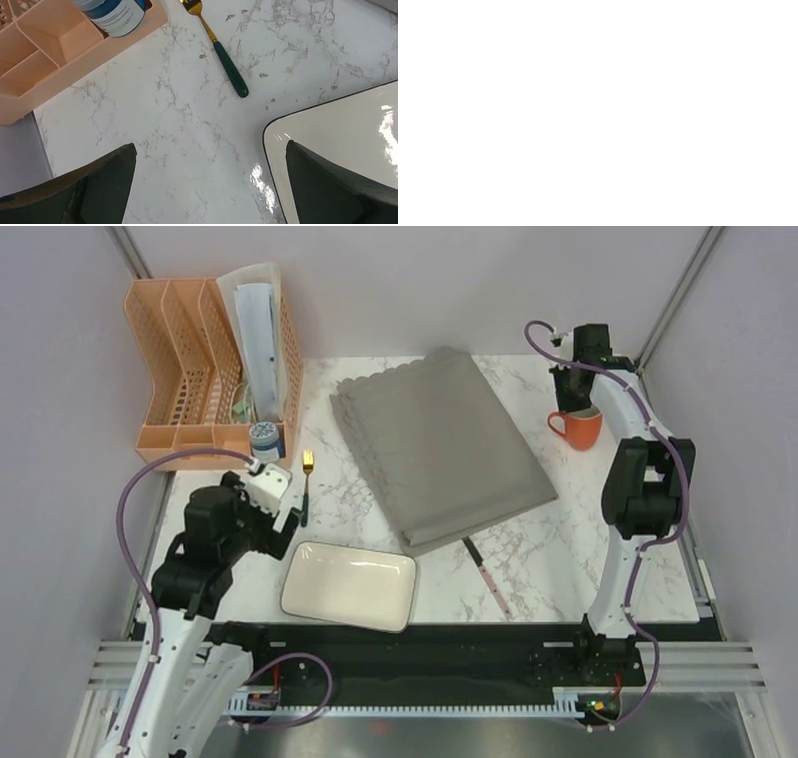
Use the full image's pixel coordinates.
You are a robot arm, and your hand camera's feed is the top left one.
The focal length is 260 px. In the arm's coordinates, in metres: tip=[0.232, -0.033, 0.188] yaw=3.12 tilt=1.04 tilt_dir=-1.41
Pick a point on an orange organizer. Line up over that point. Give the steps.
Orange organizer: pixel (34, 67)
Going straight down, the gripper lands at: (256, 148)
Error right in the image ~ -0.308 m
Error up in the image ~ 0.119 m
Image right, in the arm's axes = (cos(yaw), sin(yaw)) = (cos(3.12), sin(3.12)) = (-1.000, 0.022)
Image up, in the arm's axes = (-sin(yaw), cos(yaw)) = (-0.022, -1.000)
Move = error right * image right + error up * image up = -0.308 * (-1.000, 0.022) + 0.119 * (-0.022, -1.000) = (0.305, -0.126) m
Target = tip + move = (0.232, -0.033) + (0.305, -0.126) = (0.537, -0.159) m
Length of the move = sqrt(0.305**2 + (-0.126)**2) = 0.330 m
Lined up to begin with (within 0.02 m)? 0.330 >= 0.02, so no
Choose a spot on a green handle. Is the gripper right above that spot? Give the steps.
Green handle: pixel (219, 54)
Going straight down, the gripper lands at: (256, 148)
Error right in the image ~ -0.042 m
Error up in the image ~ 0.120 m
Image right, in the arm's axes = (cos(yaw), sin(yaw)) = (cos(3.12), sin(3.12)) = (-1.000, 0.022)
Image up, in the arm's axes = (-sin(yaw), cos(yaw)) = (-0.022, -1.000)
Move = error right * image right + error up * image up = -0.042 * (-1.000, 0.022) + 0.120 * (-0.022, -1.000) = (0.039, -0.121) m
Target = tip + move = (0.232, -0.033) + (0.039, -0.121) = (0.271, -0.154) m
Length of the move = sqrt(0.039**2 + (-0.121)**2) = 0.127 m
Lined up (within 0.02 m)? 0.127 >= 0.02, so no
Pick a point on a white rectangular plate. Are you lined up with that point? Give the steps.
White rectangular plate: pixel (356, 141)
Going straight down, the gripper lands at: (256, 148)
Error right in the image ~ 0.112 m
Error up in the image ~ 0.006 m
Image right, in the arm's axes = (cos(yaw), sin(yaw)) = (cos(3.12), sin(3.12)) = (-1.000, 0.022)
Image up, in the arm's axes = (-sin(yaw), cos(yaw)) = (-0.022, -1.000)
Move = error right * image right + error up * image up = 0.112 * (-1.000, 0.022) + 0.006 * (-0.022, -1.000) = (-0.112, -0.004) m
Target = tip + move = (0.232, -0.033) + (-0.112, -0.004) = (0.120, -0.037) m
Length of the move = sqrt((-0.112)**2 + (-0.004)**2) = 0.112 m
Lined up (within 0.02 m)? 0.112 >= 0.02, so no
